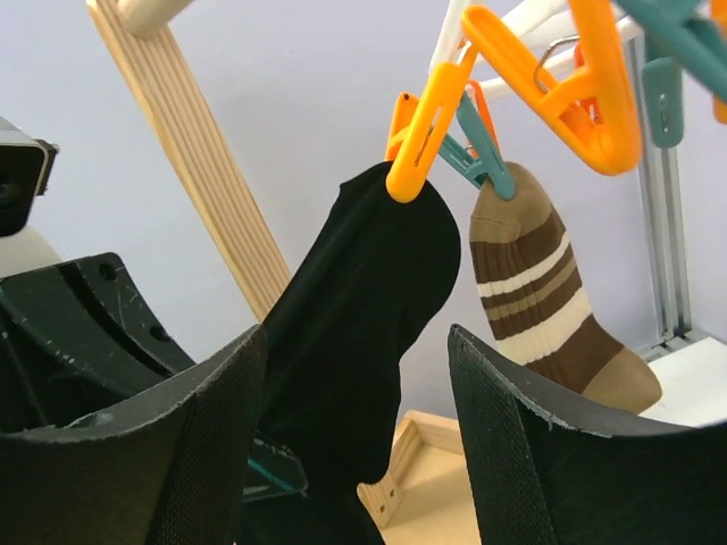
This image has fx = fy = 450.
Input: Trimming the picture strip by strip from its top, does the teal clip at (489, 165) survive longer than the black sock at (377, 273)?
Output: No
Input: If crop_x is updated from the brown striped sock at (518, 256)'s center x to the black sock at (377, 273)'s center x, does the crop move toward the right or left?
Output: Left
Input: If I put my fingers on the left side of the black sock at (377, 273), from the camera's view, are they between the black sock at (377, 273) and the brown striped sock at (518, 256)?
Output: No
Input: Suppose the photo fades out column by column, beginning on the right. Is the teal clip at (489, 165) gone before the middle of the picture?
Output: Yes
